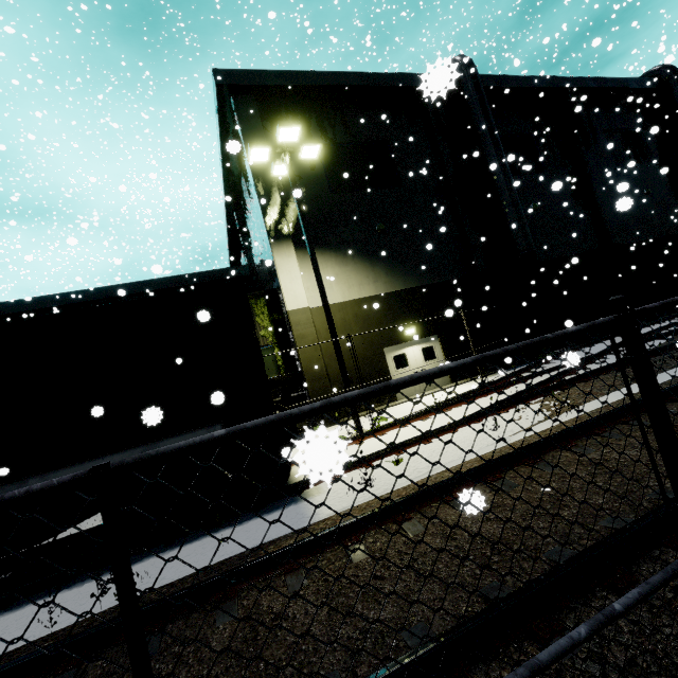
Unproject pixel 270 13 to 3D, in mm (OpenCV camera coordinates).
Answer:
(-1390, -6629, 6898)

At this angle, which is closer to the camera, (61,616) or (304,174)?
(61,616)

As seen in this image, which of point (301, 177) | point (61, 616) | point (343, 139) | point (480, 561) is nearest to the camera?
point (480, 561)

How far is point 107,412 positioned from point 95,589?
2.42 m

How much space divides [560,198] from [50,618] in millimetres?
26147

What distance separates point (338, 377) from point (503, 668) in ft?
41.9

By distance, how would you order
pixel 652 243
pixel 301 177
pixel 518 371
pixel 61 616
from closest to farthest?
pixel 61 616
pixel 518 371
pixel 301 177
pixel 652 243

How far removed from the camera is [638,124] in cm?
2361

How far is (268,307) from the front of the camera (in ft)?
52.7

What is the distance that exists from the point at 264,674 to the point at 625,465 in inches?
179

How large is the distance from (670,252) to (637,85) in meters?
11.4

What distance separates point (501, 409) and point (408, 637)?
657 centimetres

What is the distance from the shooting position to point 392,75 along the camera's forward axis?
17.0 meters

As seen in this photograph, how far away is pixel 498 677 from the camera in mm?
2061

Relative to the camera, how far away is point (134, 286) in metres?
21.3

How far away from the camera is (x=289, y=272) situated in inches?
567

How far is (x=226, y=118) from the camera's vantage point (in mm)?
16141

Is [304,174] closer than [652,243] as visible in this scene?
Yes

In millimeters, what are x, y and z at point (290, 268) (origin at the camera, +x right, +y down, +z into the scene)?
(-2055, -3004, 14453)

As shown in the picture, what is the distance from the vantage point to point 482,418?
788cm

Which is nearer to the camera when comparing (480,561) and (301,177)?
(480,561)

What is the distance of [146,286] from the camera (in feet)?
70.7

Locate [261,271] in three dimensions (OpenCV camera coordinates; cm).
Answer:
(-512, -442, 2228)
